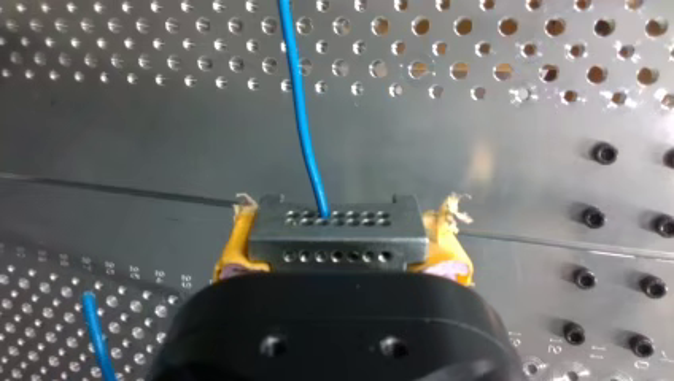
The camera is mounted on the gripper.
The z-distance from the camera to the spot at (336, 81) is 24.9 cm.
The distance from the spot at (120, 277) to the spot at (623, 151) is 30.7 cm.
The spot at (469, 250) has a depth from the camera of 24.8 cm.
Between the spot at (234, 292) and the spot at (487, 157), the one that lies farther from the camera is the spot at (487, 157).
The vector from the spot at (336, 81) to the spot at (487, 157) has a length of 8.6 cm.
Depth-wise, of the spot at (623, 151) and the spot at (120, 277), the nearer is the spot at (623, 151).
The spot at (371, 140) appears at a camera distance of 25.1 cm.
